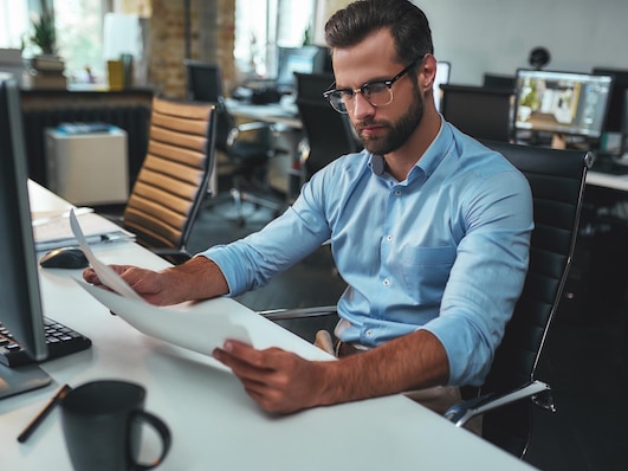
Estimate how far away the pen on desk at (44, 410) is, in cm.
83.7
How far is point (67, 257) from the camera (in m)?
1.420
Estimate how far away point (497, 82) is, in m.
4.410
